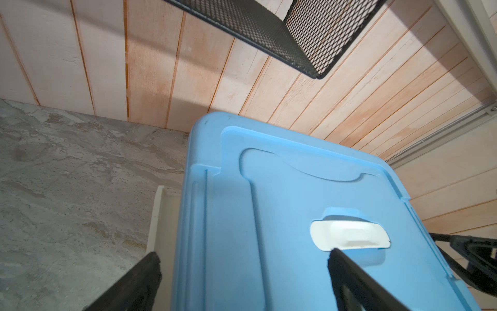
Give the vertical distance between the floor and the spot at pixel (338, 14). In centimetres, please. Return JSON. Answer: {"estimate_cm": 29.1}
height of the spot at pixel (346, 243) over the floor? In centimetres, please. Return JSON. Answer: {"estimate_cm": 18.2}
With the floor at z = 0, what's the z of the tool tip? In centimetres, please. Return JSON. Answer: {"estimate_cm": 20.3}
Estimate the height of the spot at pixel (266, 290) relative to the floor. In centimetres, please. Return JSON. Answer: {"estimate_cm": 17.9}
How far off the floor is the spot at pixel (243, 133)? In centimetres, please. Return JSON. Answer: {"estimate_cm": 18.0}
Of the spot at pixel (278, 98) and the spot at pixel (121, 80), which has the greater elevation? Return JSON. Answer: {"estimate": "spot at pixel (278, 98)"}
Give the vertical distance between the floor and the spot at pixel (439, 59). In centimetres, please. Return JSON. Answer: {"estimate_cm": 32.6}
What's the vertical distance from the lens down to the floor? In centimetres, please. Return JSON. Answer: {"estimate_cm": 29.8}
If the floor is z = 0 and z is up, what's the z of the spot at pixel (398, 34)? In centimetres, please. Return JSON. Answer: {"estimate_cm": 31.3}
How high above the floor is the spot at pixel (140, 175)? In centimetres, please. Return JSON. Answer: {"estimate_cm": 0.0}
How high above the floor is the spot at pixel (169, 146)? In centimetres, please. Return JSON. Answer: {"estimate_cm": 0.0}
